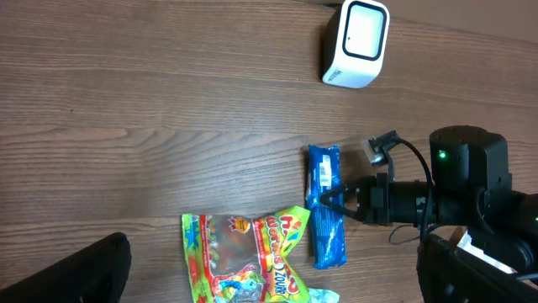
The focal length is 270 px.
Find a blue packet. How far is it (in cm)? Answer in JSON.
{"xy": [324, 169], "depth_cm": 42.5}
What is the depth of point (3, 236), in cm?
32.4
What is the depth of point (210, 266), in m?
0.35
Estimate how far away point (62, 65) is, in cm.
37.4
